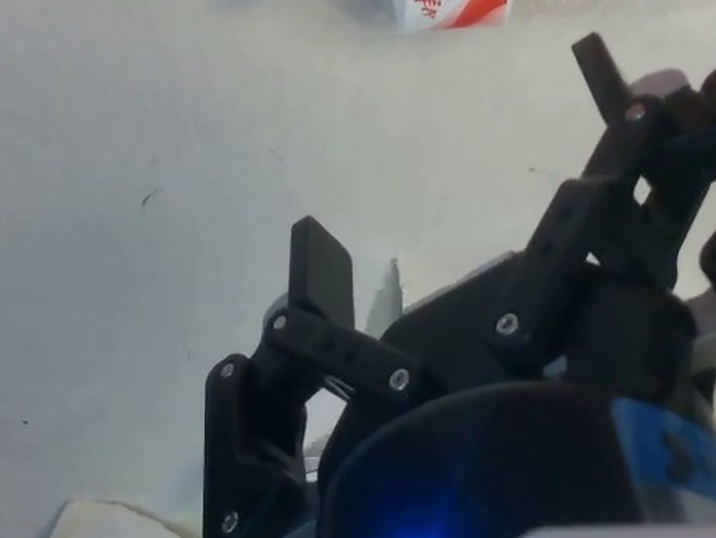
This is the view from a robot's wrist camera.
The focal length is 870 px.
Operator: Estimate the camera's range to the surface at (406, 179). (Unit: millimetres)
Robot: ~521 mm
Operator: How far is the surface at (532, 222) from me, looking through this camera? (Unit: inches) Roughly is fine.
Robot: ~22 in
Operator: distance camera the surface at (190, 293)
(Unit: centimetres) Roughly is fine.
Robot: ~56 cm
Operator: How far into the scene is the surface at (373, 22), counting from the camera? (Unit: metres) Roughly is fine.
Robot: ~0.46 m
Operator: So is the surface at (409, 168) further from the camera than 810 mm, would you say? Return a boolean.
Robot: false
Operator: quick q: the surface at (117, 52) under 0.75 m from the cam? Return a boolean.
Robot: true
